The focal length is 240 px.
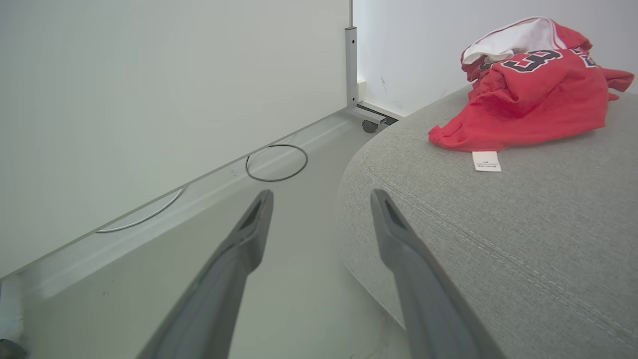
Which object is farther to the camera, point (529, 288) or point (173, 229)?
point (173, 229)

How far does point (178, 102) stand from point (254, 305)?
0.49 m

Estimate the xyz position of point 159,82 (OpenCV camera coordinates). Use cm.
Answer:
(-35.5, -24.0, 51.6)

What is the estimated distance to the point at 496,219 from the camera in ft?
0.77

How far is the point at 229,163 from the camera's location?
2.367 ft

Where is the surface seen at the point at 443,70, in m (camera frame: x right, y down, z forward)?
(0.397, -0.387, 0.761)

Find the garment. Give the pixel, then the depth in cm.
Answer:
(533, 94), 26.6 cm

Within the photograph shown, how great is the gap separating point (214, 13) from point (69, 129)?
15.31 inches

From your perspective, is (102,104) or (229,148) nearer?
(102,104)

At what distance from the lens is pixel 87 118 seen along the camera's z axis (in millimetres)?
455

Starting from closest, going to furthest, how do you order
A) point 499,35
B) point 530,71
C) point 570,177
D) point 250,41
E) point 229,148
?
point 570,177, point 530,71, point 499,35, point 250,41, point 229,148

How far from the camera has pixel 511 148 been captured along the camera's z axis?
283 mm

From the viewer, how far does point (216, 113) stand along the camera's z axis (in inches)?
24.94

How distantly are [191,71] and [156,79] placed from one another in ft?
0.26

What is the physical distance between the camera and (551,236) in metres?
0.21

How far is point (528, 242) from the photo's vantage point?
0.708 feet

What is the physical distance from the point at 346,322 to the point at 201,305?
43.8cm

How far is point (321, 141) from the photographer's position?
97.4 cm
